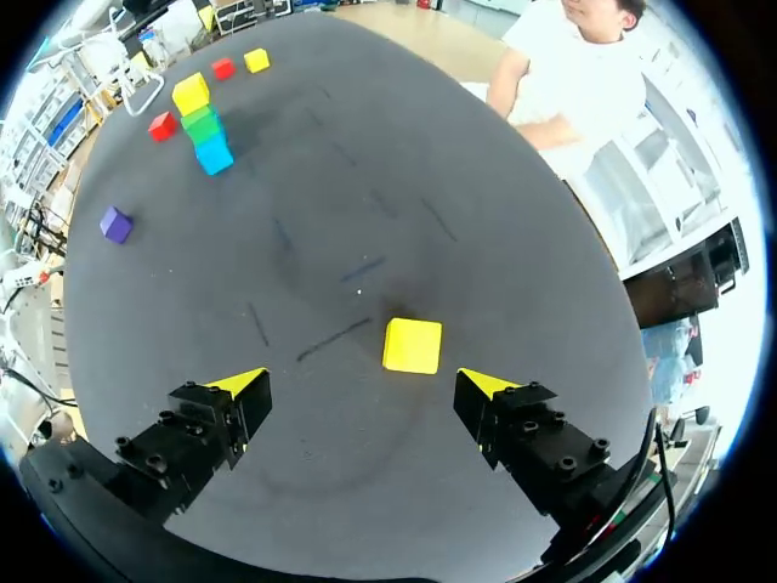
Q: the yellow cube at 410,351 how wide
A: 1.3 inches
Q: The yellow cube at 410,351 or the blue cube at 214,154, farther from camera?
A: the blue cube
